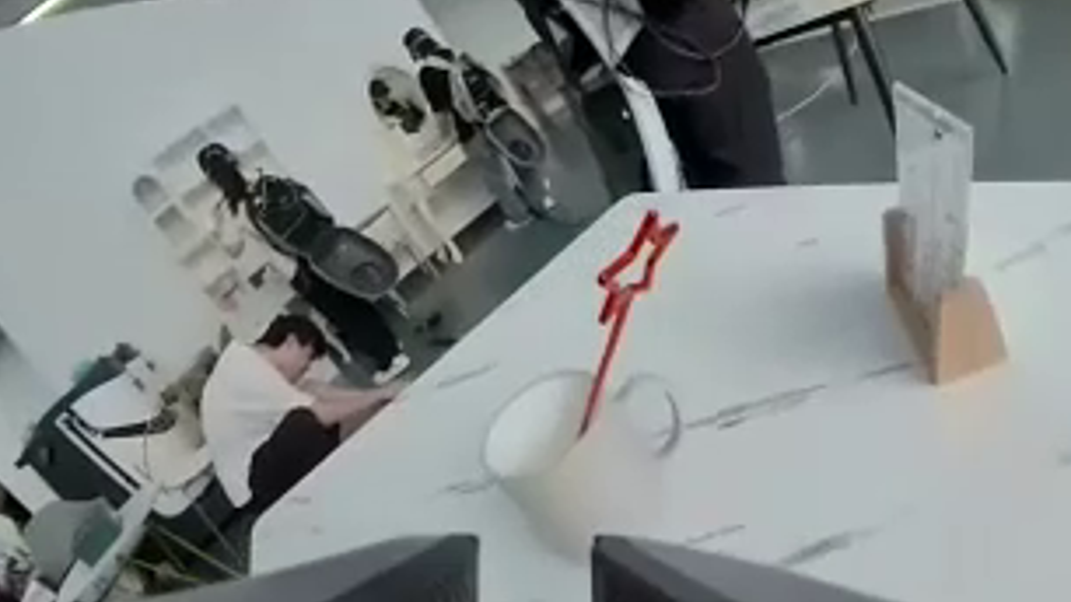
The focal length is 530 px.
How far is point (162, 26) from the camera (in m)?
2.988
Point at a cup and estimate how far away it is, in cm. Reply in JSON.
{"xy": [593, 484], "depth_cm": 27.6}
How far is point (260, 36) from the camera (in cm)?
333.9
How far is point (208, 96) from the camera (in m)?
3.187
